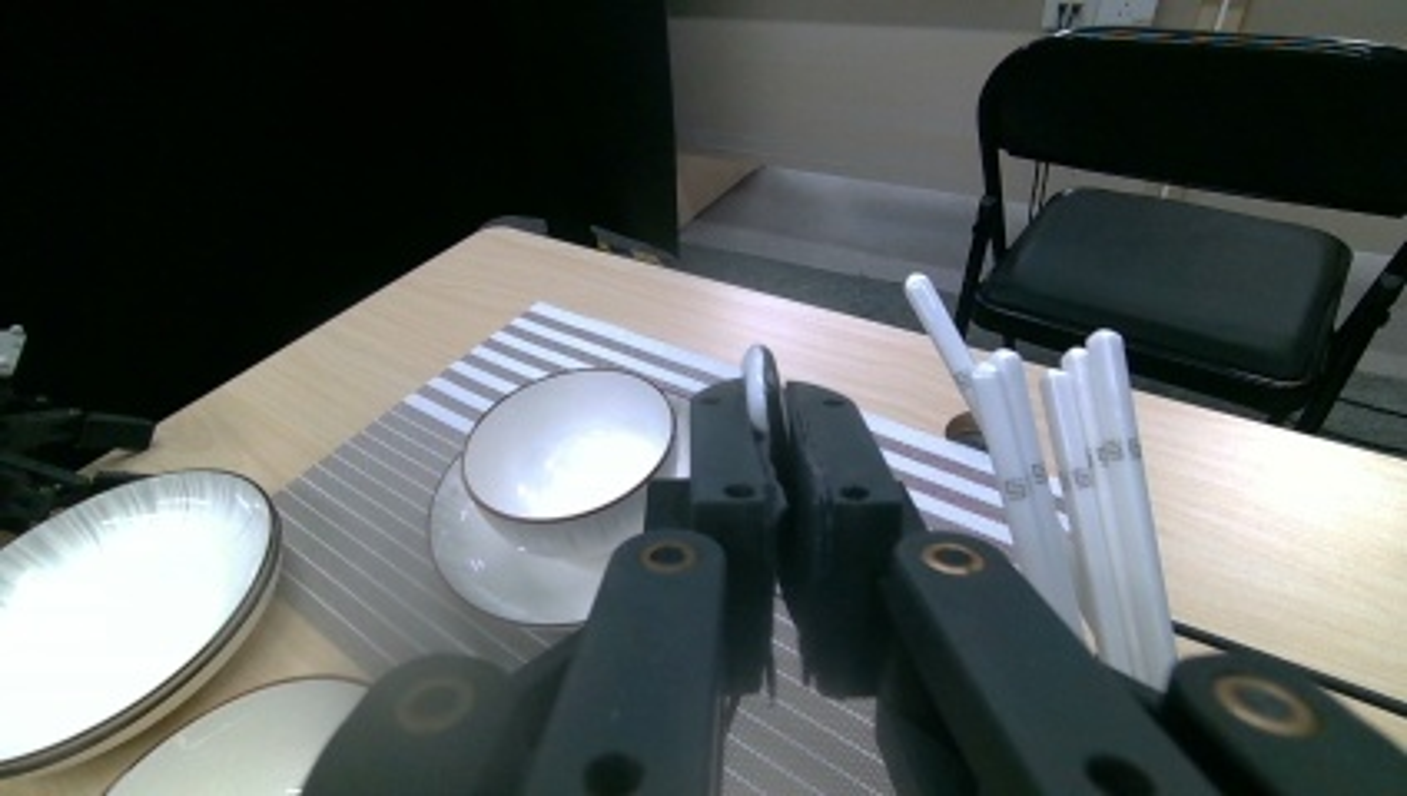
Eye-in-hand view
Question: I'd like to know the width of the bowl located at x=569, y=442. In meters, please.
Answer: approx. 0.105 m

